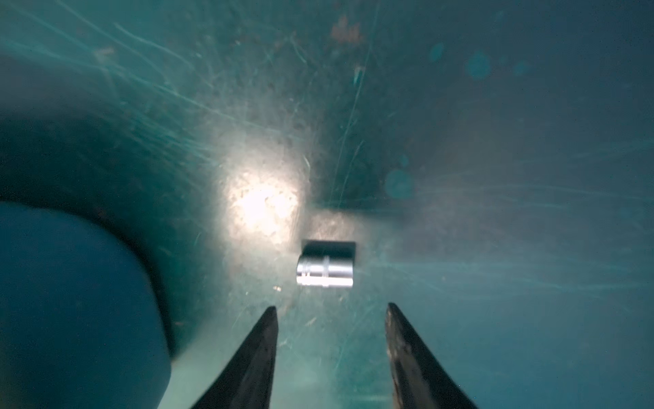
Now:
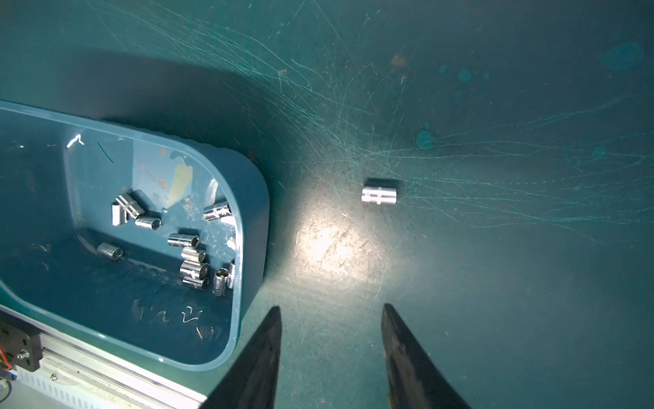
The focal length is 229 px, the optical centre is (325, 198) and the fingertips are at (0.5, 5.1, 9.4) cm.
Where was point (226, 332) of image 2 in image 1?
out of view
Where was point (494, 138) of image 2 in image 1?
[516, 181]
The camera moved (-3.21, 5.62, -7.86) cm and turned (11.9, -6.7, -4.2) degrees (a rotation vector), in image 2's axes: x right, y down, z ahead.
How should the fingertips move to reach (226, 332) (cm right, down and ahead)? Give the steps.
Same point in image 1: out of view, so can't triangulate
Estimated depth ≈ 18.5 cm
Right of the camera ≈ -8.0 cm
Down from the camera ≈ 10.1 cm
From the fingertips = (right, down, depth) - fingertips = (-8.0, 10.1, 18.5) - (0.5, 5.1, 9.4) = (-8.5, 5.0, 9.1) cm
Is that point where the fingertips would close? no
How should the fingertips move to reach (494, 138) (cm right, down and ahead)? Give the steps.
Same point in image 1: (516, 181)
Lens distortion: small
Corrected for the turn = (516, 181) rotated by (-11.9, 6.7, 4.2) degrees = (569, 247)
Parallax in y = 247 - 138 = 109 px
Pixels from centre = 247 - 198 = 49 px
Depth = (focal length × move down - pixels from centre × move ahead) / parallax = (229 × 5.62 - 49 × (-7.86)) / 109 = (1286.98 - (-385.14)) / 109 = 1672.12 / 109 = 15.3 cm
Right of the camera ≈ 11.3 cm
Down from the camera ≈ -3.7 cm
From the fingertips = (right, down, depth) - fingertips = (11.3, -3.7, 15.3) - (0.5, 5.1, 9.4) = (10.8, -8.8, 5.9) cm
Is that point where the fingertips would close? no
